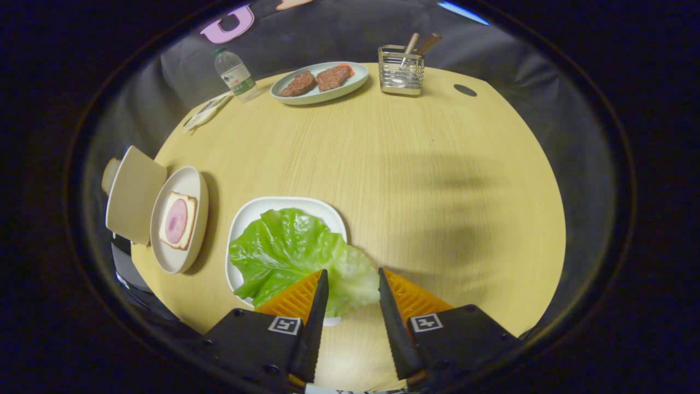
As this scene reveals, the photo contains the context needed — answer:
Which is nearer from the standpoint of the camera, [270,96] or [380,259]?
[380,259]

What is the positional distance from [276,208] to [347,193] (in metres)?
0.08

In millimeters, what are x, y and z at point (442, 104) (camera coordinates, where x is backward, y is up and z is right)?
(-251, 210, 161)

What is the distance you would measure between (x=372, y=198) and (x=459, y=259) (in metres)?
0.12

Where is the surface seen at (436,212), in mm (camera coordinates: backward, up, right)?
(-177, -9, 87)

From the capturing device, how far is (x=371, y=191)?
0.630ft

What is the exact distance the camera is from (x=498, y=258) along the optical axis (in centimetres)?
14.6

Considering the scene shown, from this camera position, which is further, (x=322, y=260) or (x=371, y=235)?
(x=371, y=235)

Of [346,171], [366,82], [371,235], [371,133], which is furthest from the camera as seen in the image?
[366,82]

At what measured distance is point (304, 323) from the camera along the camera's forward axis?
0.07 metres

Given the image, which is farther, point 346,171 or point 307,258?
point 346,171

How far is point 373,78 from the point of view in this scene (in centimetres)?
30.3

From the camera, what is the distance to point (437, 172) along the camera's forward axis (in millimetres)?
197

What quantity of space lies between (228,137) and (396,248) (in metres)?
0.37

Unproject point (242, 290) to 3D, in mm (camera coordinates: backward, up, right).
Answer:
(-132, -98, -111)

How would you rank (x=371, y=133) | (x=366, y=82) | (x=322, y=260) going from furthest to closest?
1. (x=366, y=82)
2. (x=371, y=133)
3. (x=322, y=260)

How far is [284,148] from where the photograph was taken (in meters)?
0.23

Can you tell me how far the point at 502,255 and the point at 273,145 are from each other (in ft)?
1.15

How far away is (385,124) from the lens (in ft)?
0.78

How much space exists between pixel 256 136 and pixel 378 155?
0.21m

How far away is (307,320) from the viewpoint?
74mm

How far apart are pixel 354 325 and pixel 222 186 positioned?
0.894 feet

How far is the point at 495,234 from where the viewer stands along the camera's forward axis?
0.16 metres
